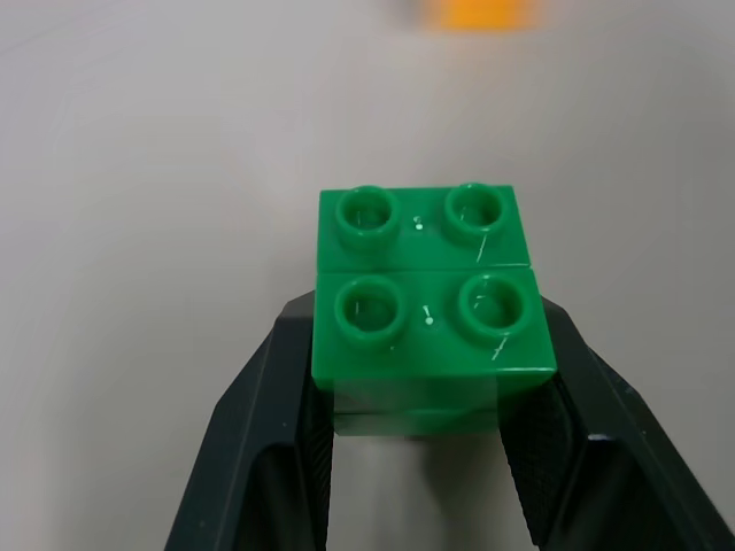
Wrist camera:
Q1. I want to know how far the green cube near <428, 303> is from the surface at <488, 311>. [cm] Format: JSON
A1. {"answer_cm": 0.9}

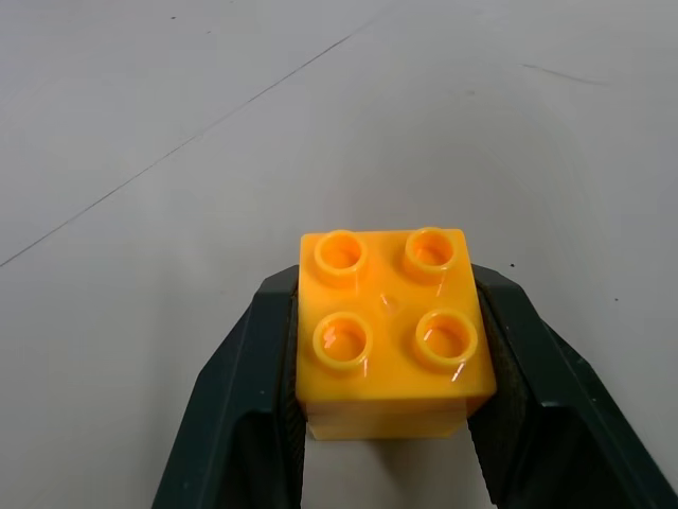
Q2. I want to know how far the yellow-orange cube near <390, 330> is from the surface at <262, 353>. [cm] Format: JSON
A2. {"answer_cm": 2.3}

